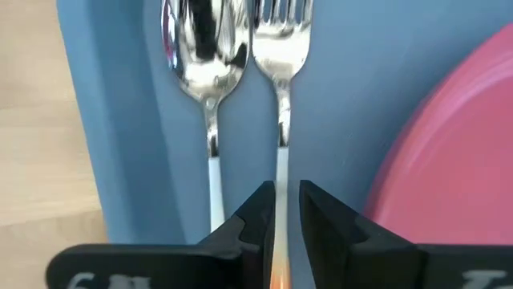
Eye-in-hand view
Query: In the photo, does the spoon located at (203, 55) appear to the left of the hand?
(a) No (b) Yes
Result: (b) Yes
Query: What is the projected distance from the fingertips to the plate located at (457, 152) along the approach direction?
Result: 0.7 in.
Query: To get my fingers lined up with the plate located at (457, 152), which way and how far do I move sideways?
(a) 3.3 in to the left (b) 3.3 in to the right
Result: (b) 3.3 in to the right
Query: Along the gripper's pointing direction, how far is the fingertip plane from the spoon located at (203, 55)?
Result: 0.4 in.
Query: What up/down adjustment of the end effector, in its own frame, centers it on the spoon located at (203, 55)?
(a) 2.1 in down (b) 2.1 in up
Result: (b) 2.1 in up
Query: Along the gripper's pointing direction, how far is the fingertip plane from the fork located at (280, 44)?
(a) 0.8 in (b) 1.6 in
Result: (a) 0.8 in
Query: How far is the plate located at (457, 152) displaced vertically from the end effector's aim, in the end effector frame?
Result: 0.5 in up.
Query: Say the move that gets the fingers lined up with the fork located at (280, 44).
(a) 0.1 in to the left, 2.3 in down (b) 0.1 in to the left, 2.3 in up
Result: (b) 0.1 in to the left, 2.3 in up
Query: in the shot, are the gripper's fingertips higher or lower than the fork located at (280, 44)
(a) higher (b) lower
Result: (b) lower
